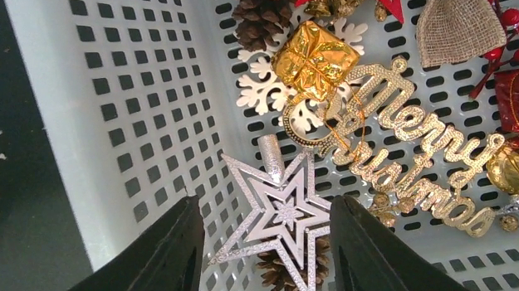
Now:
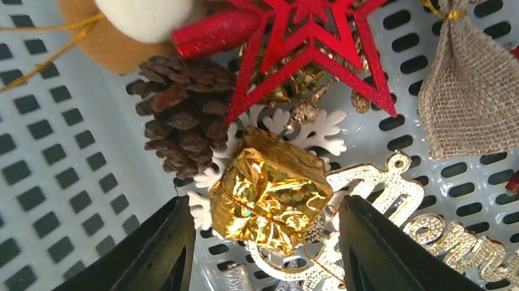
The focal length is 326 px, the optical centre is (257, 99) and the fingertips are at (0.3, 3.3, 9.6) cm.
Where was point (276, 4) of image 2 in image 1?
out of view
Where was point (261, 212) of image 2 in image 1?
[310, 64]
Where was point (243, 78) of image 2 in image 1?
out of view
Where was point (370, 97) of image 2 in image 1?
[389, 6]
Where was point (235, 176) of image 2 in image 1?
[299, 35]
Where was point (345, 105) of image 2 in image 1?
[368, 20]
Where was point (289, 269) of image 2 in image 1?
[310, 141]
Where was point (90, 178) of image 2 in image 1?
[183, 43]
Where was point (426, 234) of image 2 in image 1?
[412, 120]
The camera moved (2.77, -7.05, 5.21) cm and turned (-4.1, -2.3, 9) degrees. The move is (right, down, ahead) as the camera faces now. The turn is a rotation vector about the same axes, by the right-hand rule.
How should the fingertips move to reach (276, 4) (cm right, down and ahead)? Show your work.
Same point in image 1: out of view, so can't triangulate
Estimated depth ~ 10.5 cm
Right of the camera = (x - centre x) * depth / focal length = (276 - 257) * 10.5 / 326 = 0.6 cm
Down from the camera = (y - centre y) * depth / focal length = (4 - 99) * 10.5 / 326 = -3.1 cm
Offset = (right, down, depth) - fingertips = (0.6, -3.1, 10.5) - (0.3, 3.3, 9.6) = (0.3, -6.4, 0.9) cm
Between the fingers? no
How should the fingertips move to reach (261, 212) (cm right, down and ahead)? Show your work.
Same point in image 1: (310, 64)
Lens distortion: small
Without the rotation = (310, 64) rotated by (4.1, 2.3, -9) degrees = (316, 31)
Shift in y = 31 - 212 = -181 px
Pixels from centre = 31 - 99 = -68 px
Depth = (focal length * move down - pixels from centre * move ahead) / shift = (326 * (-7.05) - (-68) * 5.21) / (-181) = (-2298.3 - (-354.28)) / (-181) = -1944.02 / (-181) = 10.7 cm
Right of the camera = (x - centre x) * depth / focal length = (261 - 257) * 10.7 / 326 = 0.1 cm
Down from the camera = (y - centre y) * depth / focal length = (212 - 99) * 10.7 / 326 = 3.7 cm
Offset = (right, down, depth) - fingertips = (0.1, 3.7, 10.7) - (0.3, 3.3, 9.6) = (-0.2, 0.4, 1.1) cm
Between the fingers? maybe
